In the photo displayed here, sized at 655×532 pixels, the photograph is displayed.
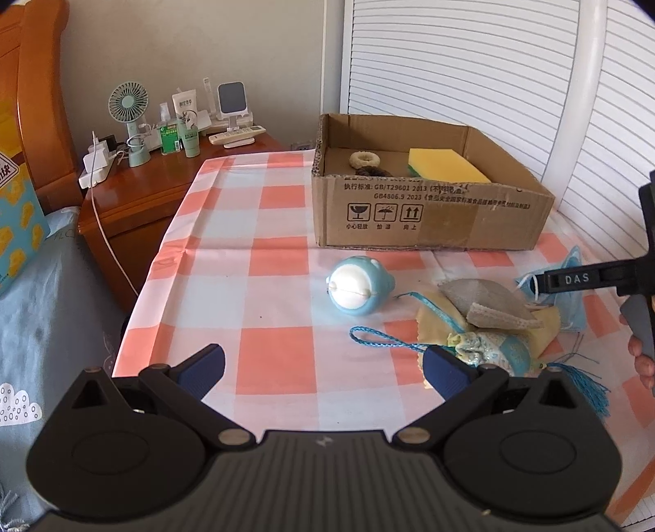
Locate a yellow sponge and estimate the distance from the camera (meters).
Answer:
(446, 163), 0.343 meters

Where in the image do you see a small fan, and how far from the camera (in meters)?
(127, 107), 0.518 meters

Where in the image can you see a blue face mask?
(573,294)

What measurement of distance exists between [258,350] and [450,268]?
0.632ft

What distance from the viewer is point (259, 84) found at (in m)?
0.812

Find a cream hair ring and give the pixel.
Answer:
(362, 158)

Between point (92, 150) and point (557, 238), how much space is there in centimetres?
92.6

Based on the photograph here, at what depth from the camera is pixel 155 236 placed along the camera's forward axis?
21.21 inches

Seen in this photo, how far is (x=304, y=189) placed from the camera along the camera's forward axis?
38.5 centimetres

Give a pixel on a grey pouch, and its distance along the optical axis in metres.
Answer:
(486, 303), 0.203 metres

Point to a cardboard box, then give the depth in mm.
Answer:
(430, 220), 272 mm

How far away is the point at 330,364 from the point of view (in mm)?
210

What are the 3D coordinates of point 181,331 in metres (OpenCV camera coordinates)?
(-0.114, 0.045, 0.222)

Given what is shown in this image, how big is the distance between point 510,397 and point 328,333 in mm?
161

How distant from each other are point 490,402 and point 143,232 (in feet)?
2.017

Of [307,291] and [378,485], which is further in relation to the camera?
[307,291]

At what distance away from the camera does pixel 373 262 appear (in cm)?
21.9

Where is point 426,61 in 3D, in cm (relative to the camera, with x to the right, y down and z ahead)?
(24.8, -52.0, 58.2)

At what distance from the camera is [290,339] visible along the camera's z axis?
224 mm

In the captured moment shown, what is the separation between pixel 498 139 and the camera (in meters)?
0.513

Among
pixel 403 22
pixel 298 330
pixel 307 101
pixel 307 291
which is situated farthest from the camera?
pixel 307 101

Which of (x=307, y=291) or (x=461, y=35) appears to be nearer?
(x=307, y=291)

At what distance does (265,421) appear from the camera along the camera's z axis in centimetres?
17.7
